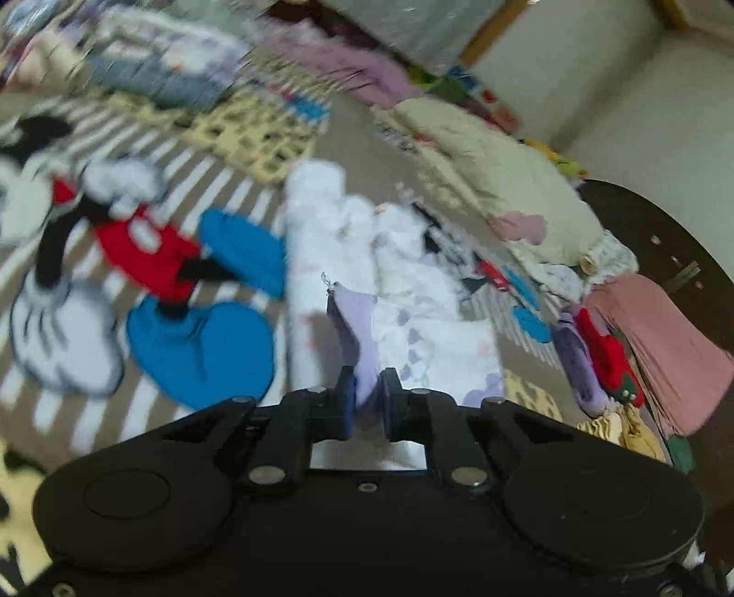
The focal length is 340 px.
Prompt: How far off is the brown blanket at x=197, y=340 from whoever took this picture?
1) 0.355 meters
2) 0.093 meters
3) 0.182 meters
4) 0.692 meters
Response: 3) 0.182 meters

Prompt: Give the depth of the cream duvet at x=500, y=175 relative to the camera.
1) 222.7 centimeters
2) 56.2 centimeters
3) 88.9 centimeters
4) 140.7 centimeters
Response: 3) 88.9 centimeters

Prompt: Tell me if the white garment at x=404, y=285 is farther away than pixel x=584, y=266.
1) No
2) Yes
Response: 1) No

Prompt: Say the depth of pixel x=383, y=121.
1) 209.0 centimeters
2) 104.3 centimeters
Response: 2) 104.3 centimeters

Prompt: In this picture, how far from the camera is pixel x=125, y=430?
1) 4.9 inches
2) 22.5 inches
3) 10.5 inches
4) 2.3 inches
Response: 1) 4.9 inches

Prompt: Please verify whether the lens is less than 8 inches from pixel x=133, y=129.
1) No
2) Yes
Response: 1) No

